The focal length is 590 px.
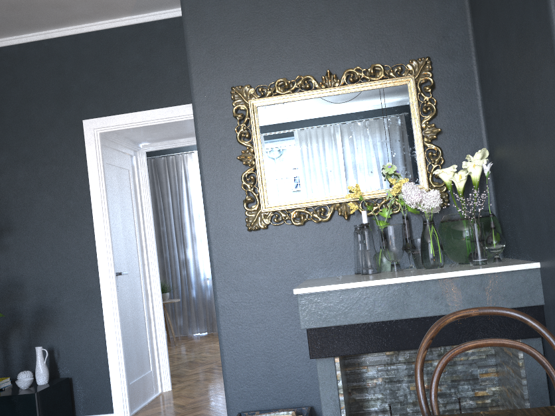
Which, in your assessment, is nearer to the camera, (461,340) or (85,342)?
(461,340)

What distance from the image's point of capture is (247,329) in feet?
10.1

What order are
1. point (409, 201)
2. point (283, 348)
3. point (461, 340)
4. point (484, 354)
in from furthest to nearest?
point (283, 348) → point (484, 354) → point (409, 201) → point (461, 340)

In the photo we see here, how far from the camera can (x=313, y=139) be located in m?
3.07

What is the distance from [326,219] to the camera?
119 inches

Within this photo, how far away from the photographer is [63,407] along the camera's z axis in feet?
13.8

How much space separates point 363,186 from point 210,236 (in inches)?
33.4

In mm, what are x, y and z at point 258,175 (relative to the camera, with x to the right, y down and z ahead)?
(-99, -170, 3090)

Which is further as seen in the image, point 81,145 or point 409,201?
point 81,145

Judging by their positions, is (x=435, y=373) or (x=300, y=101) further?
(x=300, y=101)

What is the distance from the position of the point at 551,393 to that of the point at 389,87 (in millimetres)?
1623

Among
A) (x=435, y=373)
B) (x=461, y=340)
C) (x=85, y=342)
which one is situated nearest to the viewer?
(x=435, y=373)

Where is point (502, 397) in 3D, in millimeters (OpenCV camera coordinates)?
(1086, 917, 2799)

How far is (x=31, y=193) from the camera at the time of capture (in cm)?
452

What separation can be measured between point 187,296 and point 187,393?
4.04 metres

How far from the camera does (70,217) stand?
4.47 meters

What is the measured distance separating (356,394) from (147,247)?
2893mm

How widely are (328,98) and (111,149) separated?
7.89 feet

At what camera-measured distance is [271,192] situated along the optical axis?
309cm

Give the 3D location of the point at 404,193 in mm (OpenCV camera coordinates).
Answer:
(565, -65, 2609)

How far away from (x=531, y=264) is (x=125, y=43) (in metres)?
3.38

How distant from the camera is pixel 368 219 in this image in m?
3.03

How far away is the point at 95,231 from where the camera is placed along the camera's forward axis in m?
4.40
